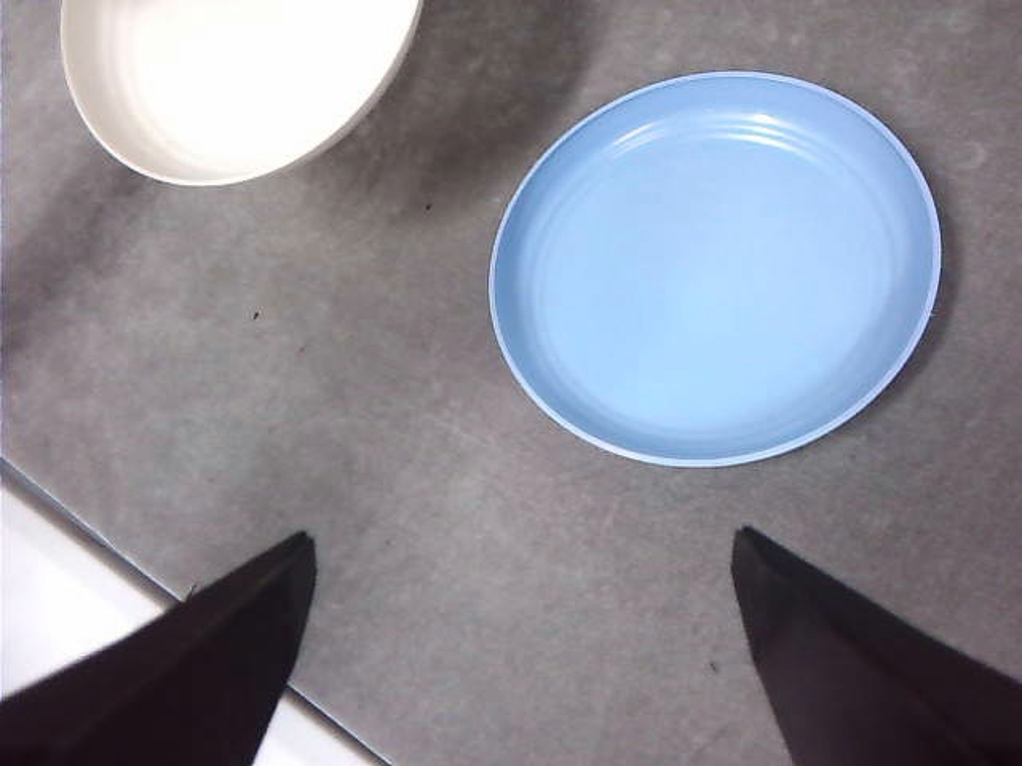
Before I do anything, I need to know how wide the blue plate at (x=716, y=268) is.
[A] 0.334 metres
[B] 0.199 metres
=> [B] 0.199 metres
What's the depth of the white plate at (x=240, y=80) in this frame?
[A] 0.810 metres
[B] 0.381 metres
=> [B] 0.381 metres
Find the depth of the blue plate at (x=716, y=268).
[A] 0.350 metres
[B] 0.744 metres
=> [A] 0.350 metres
